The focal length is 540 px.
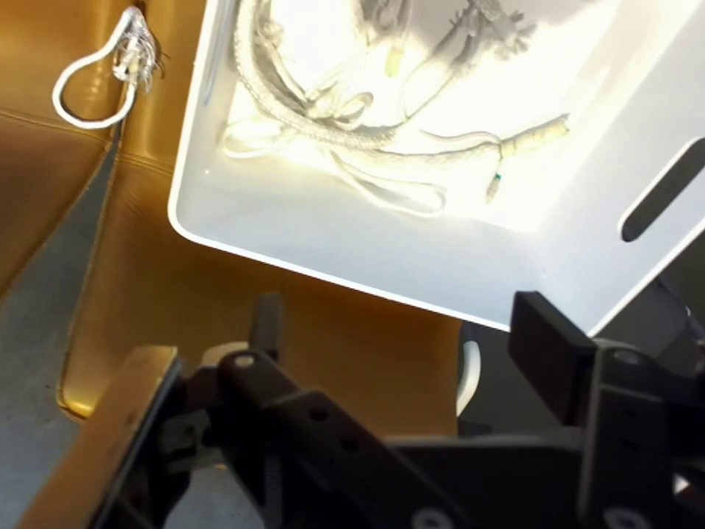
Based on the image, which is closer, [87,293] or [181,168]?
[181,168]

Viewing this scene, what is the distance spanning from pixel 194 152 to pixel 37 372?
0.295m

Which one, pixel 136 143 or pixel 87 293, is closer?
pixel 87 293

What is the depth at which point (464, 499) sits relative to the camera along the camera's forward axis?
0.087m

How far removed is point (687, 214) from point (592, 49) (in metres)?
0.173

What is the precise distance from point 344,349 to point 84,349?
0.776 ft

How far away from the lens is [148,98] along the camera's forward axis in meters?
0.499

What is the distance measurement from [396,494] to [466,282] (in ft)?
1.535

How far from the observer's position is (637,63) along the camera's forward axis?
1.672 feet

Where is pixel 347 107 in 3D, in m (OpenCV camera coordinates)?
(-0.005, -0.151, 0.520)

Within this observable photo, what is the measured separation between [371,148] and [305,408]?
0.473m

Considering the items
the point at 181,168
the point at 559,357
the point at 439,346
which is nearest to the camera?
the point at 559,357

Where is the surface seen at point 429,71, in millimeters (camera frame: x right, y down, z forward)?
(70, -178, 506)

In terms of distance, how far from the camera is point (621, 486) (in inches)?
3.34

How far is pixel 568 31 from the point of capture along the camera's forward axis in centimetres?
49.2

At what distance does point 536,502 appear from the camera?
9.0 cm

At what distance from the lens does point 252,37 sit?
45.7cm

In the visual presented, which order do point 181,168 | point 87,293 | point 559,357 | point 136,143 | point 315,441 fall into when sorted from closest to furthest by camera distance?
point 315,441 → point 559,357 → point 181,168 → point 87,293 → point 136,143

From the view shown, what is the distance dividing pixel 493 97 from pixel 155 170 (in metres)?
0.338

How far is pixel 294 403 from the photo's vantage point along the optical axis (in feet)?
0.323

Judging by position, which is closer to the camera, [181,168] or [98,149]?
[181,168]

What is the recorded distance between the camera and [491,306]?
516mm

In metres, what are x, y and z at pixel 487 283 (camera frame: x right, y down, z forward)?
(0.133, 0.019, 0.547)
